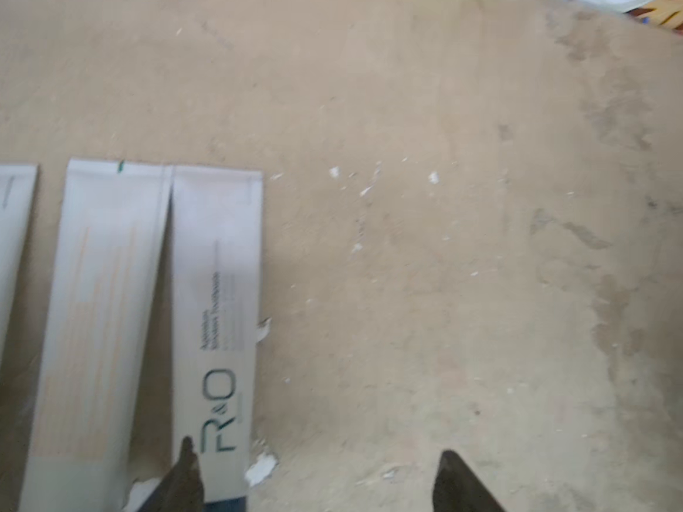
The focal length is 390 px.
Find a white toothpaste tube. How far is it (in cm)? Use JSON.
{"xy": [217, 197], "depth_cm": 21.3}
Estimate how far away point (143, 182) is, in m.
0.204
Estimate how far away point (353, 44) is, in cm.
29.5
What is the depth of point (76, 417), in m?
0.144
